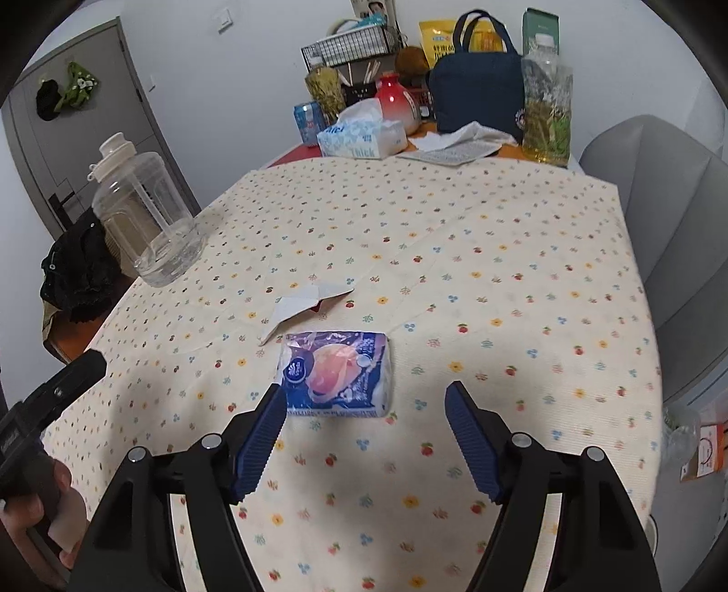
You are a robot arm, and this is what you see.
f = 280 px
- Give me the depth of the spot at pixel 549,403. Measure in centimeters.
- I'd estimate 13.8 centimeters.
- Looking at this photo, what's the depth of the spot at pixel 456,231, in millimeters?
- Its depth is about 254 millimeters.
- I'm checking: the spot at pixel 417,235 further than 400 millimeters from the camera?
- no
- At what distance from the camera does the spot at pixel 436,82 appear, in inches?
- Around 15.1 inches.
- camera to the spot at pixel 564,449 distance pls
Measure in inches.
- Maybe 4.6 inches.
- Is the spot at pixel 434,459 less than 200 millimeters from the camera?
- yes
